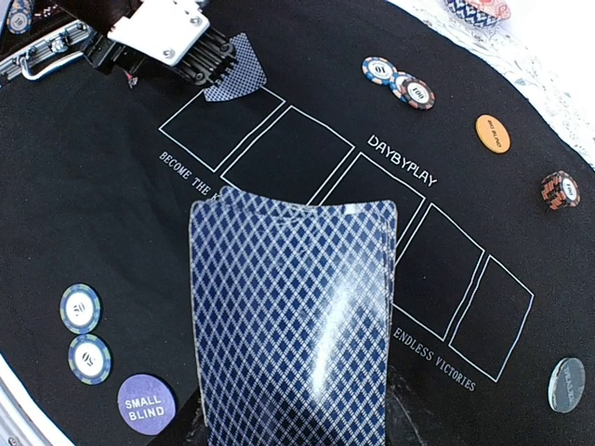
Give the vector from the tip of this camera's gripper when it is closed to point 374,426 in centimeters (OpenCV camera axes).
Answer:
(1.8, 0.2, -2.3)

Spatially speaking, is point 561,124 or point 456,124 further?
point 561,124

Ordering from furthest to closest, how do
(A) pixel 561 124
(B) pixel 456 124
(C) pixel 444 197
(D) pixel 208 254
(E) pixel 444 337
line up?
(A) pixel 561 124 > (B) pixel 456 124 > (C) pixel 444 197 > (E) pixel 444 337 > (D) pixel 208 254

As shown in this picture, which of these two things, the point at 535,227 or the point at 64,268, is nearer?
the point at 64,268

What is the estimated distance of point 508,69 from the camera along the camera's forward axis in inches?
13.88

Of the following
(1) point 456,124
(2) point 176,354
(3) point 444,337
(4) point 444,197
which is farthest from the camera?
(1) point 456,124

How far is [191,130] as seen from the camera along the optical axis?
0.257 metres

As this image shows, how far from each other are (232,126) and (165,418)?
0.788ft

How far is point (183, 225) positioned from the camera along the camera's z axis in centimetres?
23.1

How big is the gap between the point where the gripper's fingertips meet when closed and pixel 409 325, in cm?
16.0

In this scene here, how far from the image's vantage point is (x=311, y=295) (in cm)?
8.3

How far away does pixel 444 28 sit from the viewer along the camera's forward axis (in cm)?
35.8

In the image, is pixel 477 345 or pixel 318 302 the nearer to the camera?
pixel 318 302

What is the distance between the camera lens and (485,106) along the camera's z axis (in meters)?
0.313

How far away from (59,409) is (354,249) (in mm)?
265

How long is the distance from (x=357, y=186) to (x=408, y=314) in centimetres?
11.2

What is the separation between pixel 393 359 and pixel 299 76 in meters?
0.266

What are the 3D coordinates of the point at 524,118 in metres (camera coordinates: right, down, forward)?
(0.289, -0.132, 0.319)

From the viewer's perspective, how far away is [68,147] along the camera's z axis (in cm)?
23.9

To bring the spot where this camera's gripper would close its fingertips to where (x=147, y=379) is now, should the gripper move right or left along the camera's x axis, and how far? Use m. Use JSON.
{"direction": "left", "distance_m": 0.111}

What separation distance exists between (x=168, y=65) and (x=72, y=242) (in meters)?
0.163

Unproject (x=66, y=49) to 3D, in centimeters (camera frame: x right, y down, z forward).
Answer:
(-28.0, -20.6, 26.9)

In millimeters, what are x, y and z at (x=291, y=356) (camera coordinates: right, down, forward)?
(-2, 36, 79)

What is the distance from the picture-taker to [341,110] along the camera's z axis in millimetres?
281

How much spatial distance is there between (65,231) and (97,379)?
4.85 inches

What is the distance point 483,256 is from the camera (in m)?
0.253

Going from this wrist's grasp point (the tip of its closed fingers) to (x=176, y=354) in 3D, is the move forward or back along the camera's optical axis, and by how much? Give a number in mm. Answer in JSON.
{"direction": "forward", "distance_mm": 108}
